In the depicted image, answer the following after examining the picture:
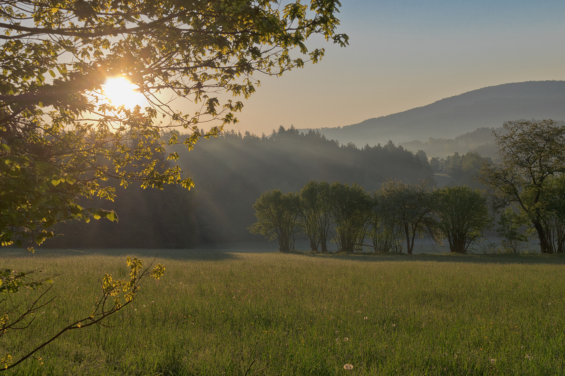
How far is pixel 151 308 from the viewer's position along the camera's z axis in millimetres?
6230

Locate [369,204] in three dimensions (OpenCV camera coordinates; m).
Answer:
(14.16, 2.59, 43.22)

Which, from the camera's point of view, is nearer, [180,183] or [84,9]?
[84,9]

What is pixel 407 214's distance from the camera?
3869 centimetres

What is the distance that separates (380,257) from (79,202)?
49421 millimetres

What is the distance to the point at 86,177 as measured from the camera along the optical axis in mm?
6430

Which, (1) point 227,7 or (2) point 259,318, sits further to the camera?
(2) point 259,318

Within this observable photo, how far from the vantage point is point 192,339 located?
4660 millimetres

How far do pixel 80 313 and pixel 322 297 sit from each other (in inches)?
233

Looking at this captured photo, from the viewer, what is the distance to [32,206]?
7.70 ft

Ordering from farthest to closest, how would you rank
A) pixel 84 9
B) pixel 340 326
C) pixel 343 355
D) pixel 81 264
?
pixel 81 264
pixel 340 326
pixel 343 355
pixel 84 9

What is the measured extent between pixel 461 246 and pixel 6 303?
4382 cm

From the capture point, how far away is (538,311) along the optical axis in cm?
690

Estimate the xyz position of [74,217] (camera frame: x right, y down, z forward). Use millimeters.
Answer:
(-2145, 302, 2758)

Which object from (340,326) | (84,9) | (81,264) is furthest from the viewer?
(81,264)

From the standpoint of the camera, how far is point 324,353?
14.2ft

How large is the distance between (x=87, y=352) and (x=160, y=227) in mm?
58225

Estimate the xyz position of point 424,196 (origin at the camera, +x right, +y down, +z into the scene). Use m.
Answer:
(20.84, 1.22, 39.22)

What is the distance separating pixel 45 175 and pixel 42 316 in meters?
4.79

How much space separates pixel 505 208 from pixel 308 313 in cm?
4244

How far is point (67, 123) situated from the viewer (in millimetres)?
4762

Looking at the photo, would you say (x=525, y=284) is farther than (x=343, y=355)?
Yes

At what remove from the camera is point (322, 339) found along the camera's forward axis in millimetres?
4941
